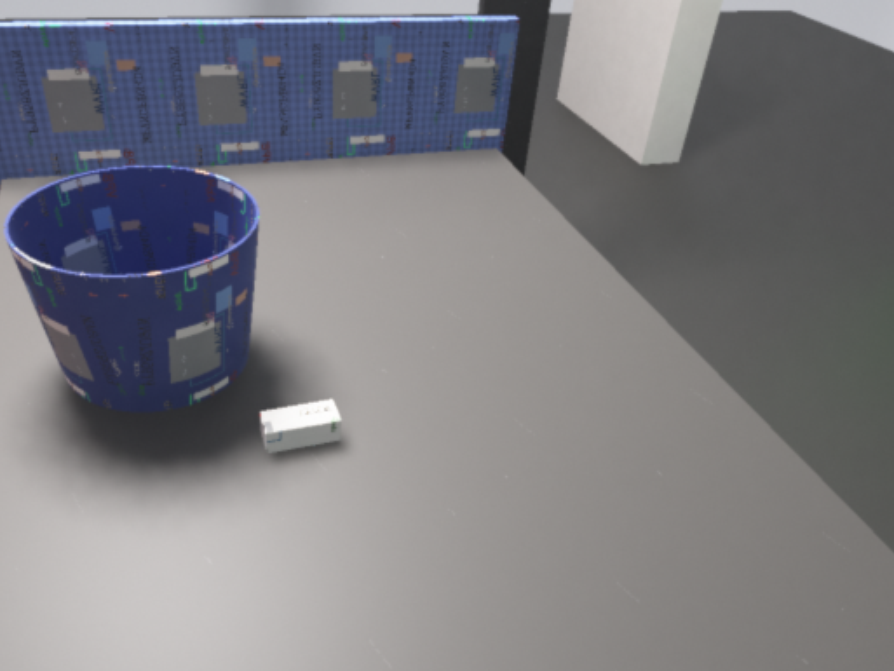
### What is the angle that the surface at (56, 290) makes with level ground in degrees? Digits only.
84

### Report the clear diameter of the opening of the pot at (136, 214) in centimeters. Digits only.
23.4

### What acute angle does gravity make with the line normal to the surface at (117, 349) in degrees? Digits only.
83

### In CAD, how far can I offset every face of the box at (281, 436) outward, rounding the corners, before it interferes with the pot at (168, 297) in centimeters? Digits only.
7.6

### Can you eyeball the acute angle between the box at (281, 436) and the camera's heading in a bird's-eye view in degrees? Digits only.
65

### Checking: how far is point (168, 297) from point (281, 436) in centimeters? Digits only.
16.9

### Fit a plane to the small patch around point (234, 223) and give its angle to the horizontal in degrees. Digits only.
83

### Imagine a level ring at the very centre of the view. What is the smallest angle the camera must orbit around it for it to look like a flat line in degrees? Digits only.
34

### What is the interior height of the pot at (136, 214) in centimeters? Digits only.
17.1

